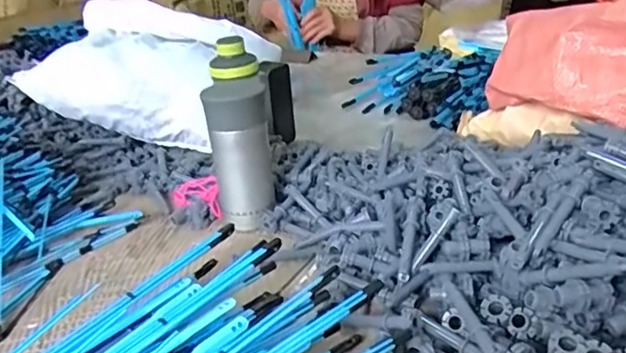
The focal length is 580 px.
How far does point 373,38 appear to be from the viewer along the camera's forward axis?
1.71m

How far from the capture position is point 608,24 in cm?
65.9

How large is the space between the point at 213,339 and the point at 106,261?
28.1 cm

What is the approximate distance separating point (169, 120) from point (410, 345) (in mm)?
591

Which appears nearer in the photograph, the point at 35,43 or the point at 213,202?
the point at 213,202

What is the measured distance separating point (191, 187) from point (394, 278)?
1.191 feet

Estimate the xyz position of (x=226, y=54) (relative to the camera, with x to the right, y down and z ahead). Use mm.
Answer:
(-122, -173, 831)

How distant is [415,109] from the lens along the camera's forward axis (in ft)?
3.35

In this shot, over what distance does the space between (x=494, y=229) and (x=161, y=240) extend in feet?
1.29

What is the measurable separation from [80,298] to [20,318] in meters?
0.06

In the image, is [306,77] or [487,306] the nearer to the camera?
[487,306]

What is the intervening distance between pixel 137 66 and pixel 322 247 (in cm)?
47.5

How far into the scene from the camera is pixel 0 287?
0.64 meters

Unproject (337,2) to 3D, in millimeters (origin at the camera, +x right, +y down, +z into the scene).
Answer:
(72, -508, 1704)

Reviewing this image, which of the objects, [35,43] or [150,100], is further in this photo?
[35,43]

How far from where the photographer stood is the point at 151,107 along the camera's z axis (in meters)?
0.93

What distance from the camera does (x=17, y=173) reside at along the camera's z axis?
0.79 m

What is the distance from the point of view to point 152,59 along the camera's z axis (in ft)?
3.09

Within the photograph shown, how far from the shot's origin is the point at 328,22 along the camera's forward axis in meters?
1.60

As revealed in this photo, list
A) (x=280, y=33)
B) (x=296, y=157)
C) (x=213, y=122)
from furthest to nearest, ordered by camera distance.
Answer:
(x=280, y=33) > (x=296, y=157) > (x=213, y=122)

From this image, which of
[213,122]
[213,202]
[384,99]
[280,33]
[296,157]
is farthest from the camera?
[280,33]

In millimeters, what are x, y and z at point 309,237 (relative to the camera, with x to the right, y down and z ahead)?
(-3, 69, 662)

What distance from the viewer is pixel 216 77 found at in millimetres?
830
